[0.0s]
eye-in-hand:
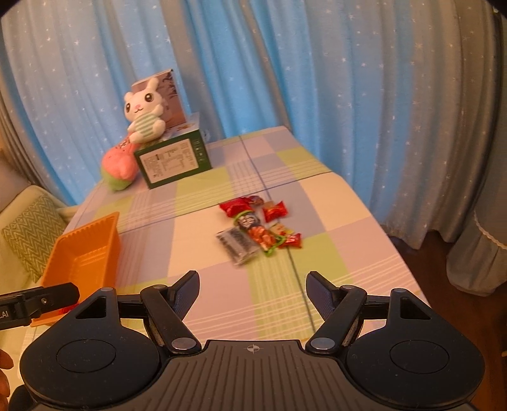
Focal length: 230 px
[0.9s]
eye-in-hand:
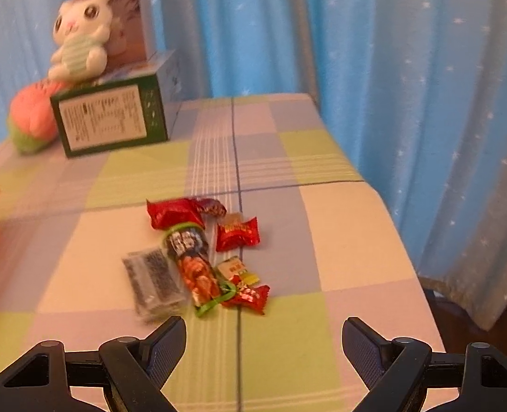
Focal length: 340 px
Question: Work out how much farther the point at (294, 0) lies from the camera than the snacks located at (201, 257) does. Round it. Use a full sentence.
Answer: With the snacks located at (201, 257) set to zero depth, the point at (294, 0) sits at 31 centimeters.

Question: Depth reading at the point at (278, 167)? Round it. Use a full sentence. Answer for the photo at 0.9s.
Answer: The point at (278, 167) has a depth from the camera of 49 centimeters.

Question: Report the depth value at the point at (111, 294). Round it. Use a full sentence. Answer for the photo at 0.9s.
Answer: Along the camera's viewing axis, the point at (111, 294) is 32 centimeters out.

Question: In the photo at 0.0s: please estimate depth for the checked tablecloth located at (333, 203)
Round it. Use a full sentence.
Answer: The distance from the camera to the checked tablecloth located at (333, 203) is 46 centimeters.

